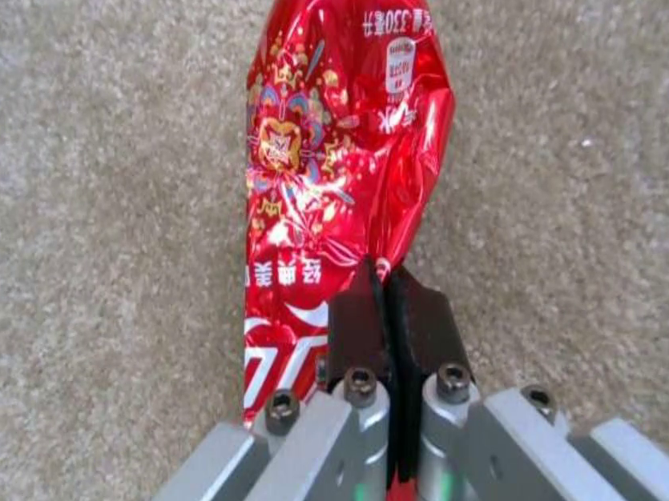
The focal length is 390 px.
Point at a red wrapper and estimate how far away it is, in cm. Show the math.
Pixel: (334, 203)
Endpoints: (247, 208), (422, 210)
Size in the image = √((422 − 247)² + (210 − 208)²) = 175 px
Physical size ≈ 6.2 cm
Distance = focal length × physical size ÷ size in the image = 390 × 6.2 ÷ 175 = 13.8 cm
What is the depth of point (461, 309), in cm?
14.2
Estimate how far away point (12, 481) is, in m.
0.17
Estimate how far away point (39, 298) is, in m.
0.18
